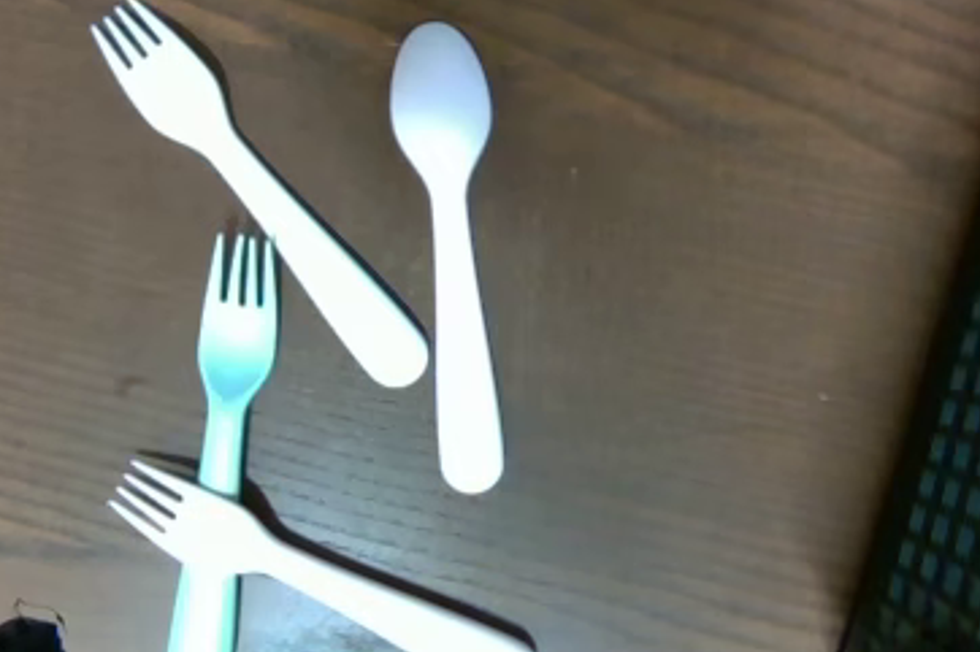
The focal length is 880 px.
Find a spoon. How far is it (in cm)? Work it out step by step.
Pixel: (439, 96)
Opposite edges: (438, 22), (453, 485)
Apparent size = √((453 − 438)² + (485 − 22)²) = 463 px
Actual size ≈ 15.9 cm
Depth = focal length × actual size ÷ apparent size = 880 × 15.9 ÷ 463 = 30.2 cm
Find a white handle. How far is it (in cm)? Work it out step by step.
Pixel: (366, 317)
Opposite edges: (226, 142), (415, 379)
Apparent size = √((415 − 226)² + (379 − 142)²) = 303 px
Actual size ≈ 10.3 cm
Depth = focal length × actual size ÷ apparent size = 880 × 10.3 ÷ 303 = 29.9 cm
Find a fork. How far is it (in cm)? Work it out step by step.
Pixel: (169, 82)
Opposite edges: (112, 12), (410, 384)
Apparent size = √((410 − 112)² + (384 − 12)²) = 477 px
Actual size ≈ 16.1 cm
Depth = focal length × actual size ÷ apparent size = 880 × 16.1 ÷ 477 = 29.7 cm
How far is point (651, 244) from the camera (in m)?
0.308
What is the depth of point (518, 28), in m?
0.301
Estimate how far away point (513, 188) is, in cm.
30.5
